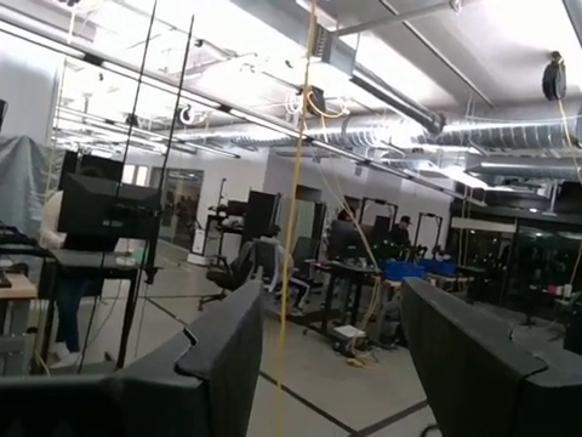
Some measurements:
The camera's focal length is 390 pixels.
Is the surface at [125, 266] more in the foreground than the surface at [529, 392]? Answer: No
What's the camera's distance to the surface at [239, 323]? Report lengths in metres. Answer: 0.08 m
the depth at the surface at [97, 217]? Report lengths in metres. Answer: 2.55 m
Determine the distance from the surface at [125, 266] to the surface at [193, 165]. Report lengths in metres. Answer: 3.76 m
